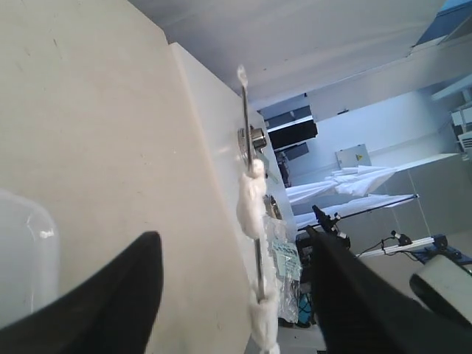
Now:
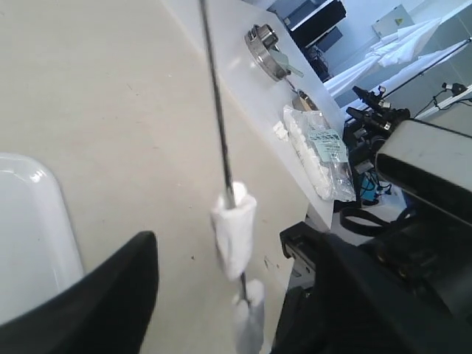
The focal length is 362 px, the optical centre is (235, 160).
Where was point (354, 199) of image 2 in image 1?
[296, 321]
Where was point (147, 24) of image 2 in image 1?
[168, 99]
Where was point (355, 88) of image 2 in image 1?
[314, 207]
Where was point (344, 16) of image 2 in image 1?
[314, 136]
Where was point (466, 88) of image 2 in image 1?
[411, 242]
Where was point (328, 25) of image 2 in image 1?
[299, 139]
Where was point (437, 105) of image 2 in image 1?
[384, 248]
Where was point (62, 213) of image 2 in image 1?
[55, 279]
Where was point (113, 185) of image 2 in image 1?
[103, 255]
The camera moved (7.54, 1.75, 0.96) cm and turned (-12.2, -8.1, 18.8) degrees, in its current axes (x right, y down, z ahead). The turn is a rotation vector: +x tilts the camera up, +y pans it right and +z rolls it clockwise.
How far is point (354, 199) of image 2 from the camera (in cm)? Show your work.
In image 1: (296, 321)
Lens distortion: small
Corrected for the turn = (296, 321) rotated by (12.2, 8.1, -18.8) degrees = (380, 206)
Shift in x = 380 − 354 = 26 px
Pixels from centre = 380 − 235 = 145 px
Depth = (focal length × move right − pixels from centre × move ahead) / shift = (362 × 7.54 − 145 × 0.96) / 26 = (2729.48 − 139.2) / 26 = 2590.28 / 26 = 99.6 cm
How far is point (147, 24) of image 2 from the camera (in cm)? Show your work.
In image 1: (168, 99)
Lens distortion: small
Corrected for the turn = (168, 99) rotated by (12.2, 8.1, -18.8) degrees = (188, 37)
Shift in x = 188 − 147 = 41 px
Pixels from centre = 188 − 235 = -47 px
Depth = (focal length × move right − pixels from centre × move ahead) / shift = (362 × 7.54 − (-47) × 0.96) / 41 = (2729.48 − (-45.12)) / 41 = 2774.6 / 41 = 67.7 cm
